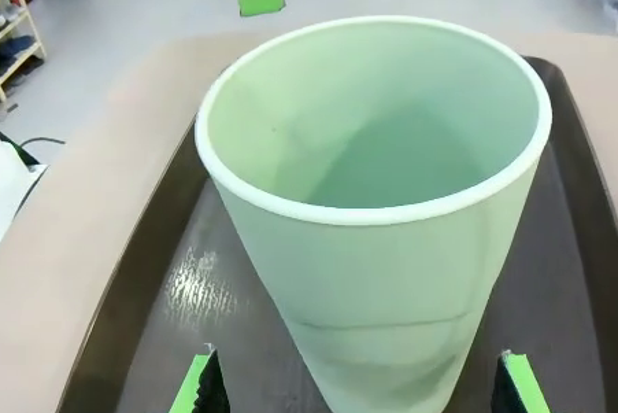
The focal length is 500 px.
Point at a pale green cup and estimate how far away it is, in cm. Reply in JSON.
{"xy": [374, 213], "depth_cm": 9.6}
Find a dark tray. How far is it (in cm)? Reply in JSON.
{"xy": [143, 295], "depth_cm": 27.2}
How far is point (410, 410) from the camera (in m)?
0.186
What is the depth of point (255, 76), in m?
0.130
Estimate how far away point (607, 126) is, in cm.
34.8
